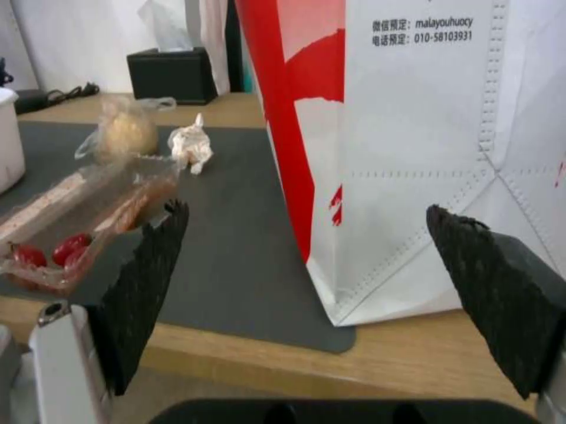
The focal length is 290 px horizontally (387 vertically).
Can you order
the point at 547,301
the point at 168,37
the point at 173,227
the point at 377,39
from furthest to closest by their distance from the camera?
1. the point at 168,37
2. the point at 377,39
3. the point at 173,227
4. the point at 547,301

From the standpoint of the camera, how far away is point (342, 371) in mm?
199

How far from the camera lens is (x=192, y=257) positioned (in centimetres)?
29.8

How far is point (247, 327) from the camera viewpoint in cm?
23.1

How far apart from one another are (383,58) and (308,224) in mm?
99

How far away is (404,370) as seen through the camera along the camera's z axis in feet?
0.646

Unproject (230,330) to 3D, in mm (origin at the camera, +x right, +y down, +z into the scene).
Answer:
(-43, 70, 230)

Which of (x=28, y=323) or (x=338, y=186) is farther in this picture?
(x=28, y=323)

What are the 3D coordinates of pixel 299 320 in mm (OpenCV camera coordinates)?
(13, 65, 232)

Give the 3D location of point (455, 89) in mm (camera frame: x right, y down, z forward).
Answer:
(101, -55, 168)

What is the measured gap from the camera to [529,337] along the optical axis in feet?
0.251

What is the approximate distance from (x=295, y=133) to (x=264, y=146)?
0.307 metres

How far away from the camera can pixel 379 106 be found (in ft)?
0.571

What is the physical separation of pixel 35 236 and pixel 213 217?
0.198m

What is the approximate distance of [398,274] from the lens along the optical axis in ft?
0.678

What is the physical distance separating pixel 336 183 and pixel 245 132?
39.7 centimetres

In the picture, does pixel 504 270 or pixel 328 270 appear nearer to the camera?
pixel 504 270

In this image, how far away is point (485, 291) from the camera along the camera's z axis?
0.091 meters

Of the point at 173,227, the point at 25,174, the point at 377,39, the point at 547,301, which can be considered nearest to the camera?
the point at 547,301

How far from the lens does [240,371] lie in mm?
213

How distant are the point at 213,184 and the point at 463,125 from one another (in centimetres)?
31.7

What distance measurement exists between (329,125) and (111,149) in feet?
1.317

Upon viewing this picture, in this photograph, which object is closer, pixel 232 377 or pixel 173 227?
pixel 173 227
